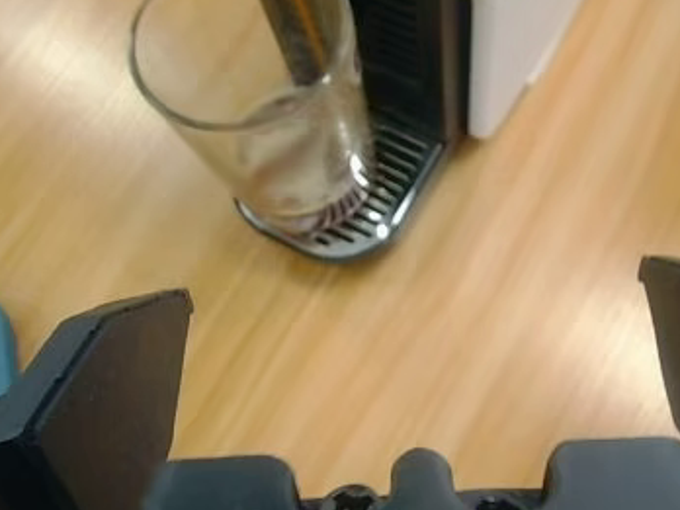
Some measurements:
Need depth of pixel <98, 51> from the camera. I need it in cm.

Roughly 35.9 cm.

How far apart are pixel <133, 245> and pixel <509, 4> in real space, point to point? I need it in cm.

Looks like 20.4 cm.

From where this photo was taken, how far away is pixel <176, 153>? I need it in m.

About 0.323 m from the camera.

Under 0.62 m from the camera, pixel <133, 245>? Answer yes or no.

yes

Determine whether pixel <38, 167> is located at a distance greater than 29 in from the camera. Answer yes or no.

no

